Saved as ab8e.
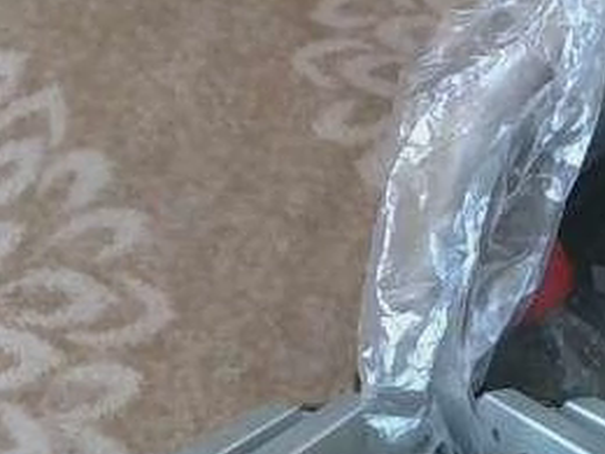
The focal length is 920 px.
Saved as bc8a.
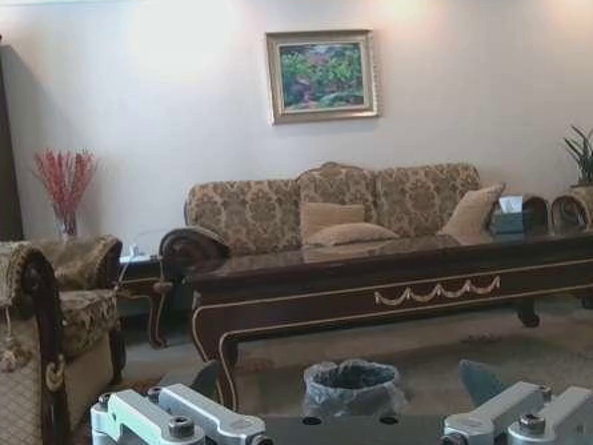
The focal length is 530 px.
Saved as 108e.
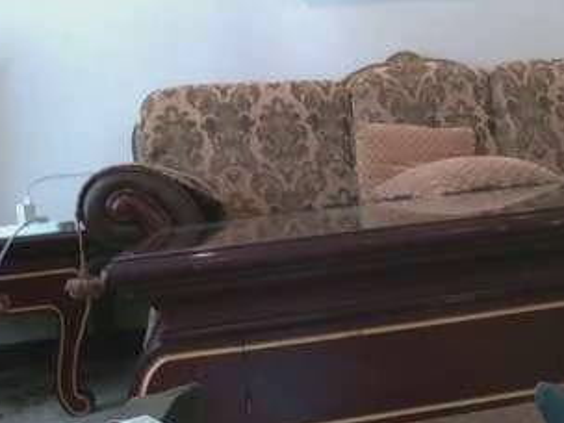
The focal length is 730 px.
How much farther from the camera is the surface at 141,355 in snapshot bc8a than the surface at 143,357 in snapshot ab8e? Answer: 91.7 inches
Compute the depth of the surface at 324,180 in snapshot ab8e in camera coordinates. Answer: 23.4 inches
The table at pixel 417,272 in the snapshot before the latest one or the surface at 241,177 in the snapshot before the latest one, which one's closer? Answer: the table at pixel 417,272 in the snapshot before the latest one
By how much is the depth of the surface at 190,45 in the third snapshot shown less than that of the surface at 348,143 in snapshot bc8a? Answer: 42.5 inches
